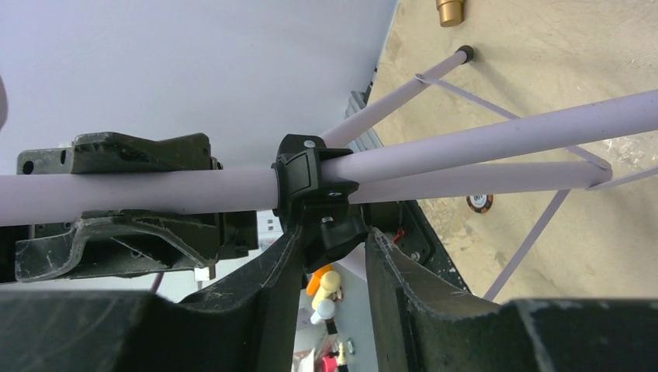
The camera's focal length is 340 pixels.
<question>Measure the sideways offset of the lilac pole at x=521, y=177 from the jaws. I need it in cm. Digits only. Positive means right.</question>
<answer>10.8</answer>
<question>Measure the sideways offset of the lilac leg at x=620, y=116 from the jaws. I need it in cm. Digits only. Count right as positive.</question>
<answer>10.4</answer>
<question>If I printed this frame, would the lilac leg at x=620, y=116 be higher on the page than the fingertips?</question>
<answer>yes</answer>
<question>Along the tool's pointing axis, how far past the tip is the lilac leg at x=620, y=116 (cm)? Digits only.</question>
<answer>1.8</answer>
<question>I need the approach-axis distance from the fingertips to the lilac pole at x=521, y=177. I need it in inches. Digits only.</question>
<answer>2.1</answer>
